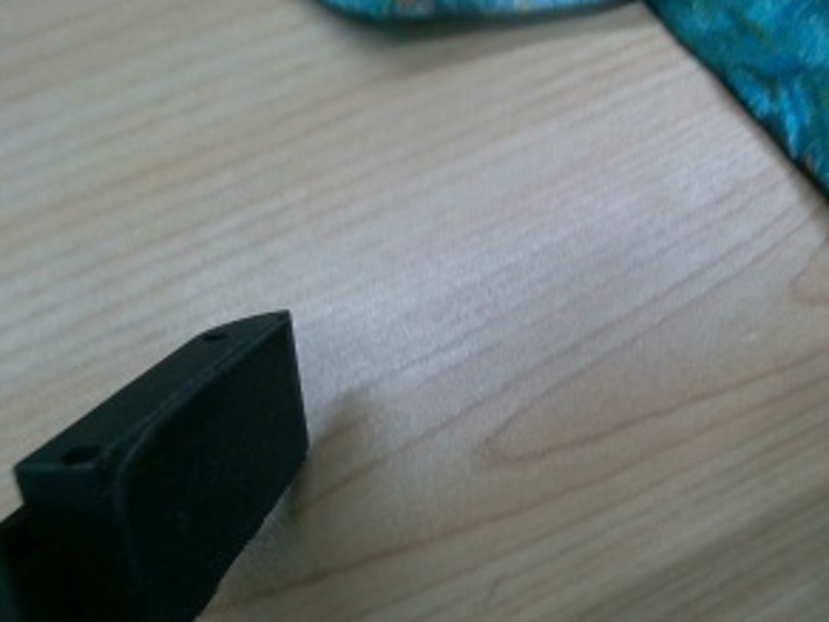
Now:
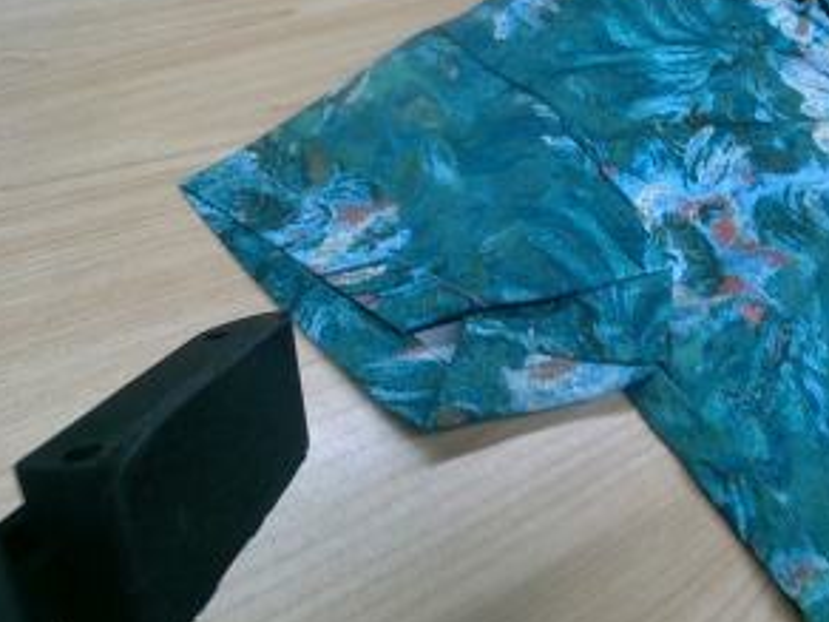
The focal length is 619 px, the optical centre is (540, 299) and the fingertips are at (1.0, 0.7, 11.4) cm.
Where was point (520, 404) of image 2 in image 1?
out of view
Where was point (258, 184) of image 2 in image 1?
out of view
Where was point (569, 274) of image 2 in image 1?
out of view
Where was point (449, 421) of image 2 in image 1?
[411, 9]
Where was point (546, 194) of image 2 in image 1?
out of view
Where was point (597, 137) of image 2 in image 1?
out of view
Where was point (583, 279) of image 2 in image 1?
out of view
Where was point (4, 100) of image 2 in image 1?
out of view
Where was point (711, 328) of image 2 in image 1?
out of view
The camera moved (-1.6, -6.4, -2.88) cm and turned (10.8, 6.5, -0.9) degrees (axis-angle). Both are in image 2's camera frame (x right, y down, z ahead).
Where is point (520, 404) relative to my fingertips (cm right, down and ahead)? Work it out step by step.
Match in image 1: out of view, so can't triangulate
Depth ≈ 16.0 cm
Right of the camera = (x - centre x) * depth / focal length = (520 - 540) * 16.0 / 619 = -0.5 cm
Down from the camera = (y - centre y) * depth / focal length = (404 - 299) * 16.0 / 619 = 2.7 cm
Offset = (right, down, depth) - fingertips = (-0.5, 2.7, 16.0) - (1.0, 0.7, 11.4) = (-1.5, 2.0, 4.6) cm
Between the fingers? no
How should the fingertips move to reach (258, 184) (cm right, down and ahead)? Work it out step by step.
Match in image 1: out of view, so can't triangulate
Depth ≈ 20.1 cm
Right of the camera = (x - centre x) * depth / focal length = (258 - 540) * 20.1 / 619 = -9.2 cm
Down from the camera = (y - centre y) * depth / focal length = (184 - 299) * 20.1 / 619 = -3.7 cm
Offset = (right, down, depth) - fingertips = (-9.2, -3.7, 20.1) - (1.0, 0.7, 11.4) = (-10.2, -4.4, 8.7) cm
Between the fingers? no
